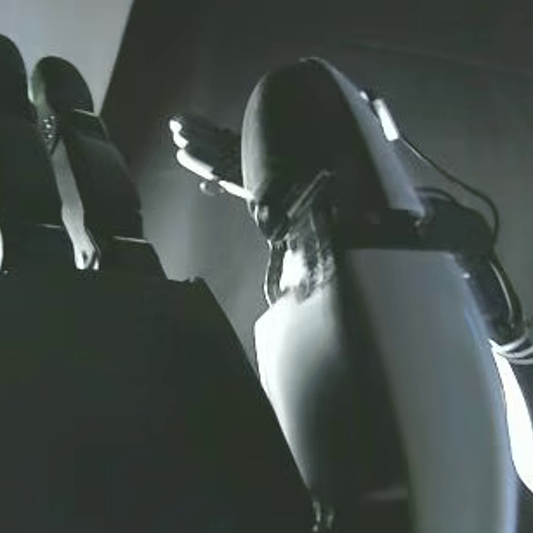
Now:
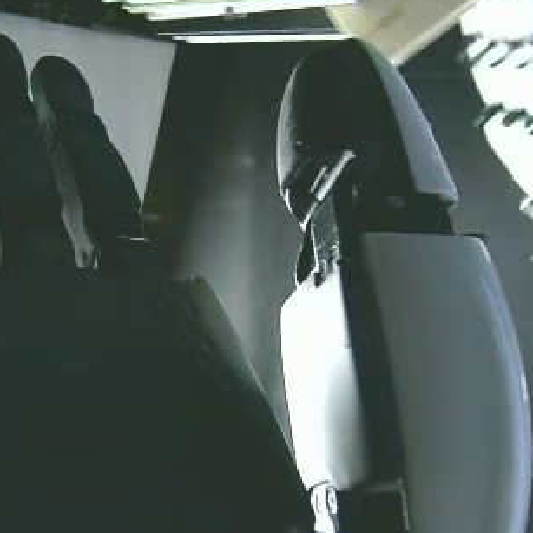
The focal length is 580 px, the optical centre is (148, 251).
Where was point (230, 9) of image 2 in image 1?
out of view
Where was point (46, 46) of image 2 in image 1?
out of view
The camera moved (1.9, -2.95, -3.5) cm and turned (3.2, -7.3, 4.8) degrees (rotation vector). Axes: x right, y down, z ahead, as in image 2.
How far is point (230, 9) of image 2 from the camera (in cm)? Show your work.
Same point in image 1: out of view, so can't triangulate
Estimated depth ≈ 43.5 cm
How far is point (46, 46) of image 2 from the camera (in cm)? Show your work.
Same point in image 1: out of view, so can't triangulate
Estimated depth ≈ 61.0 cm
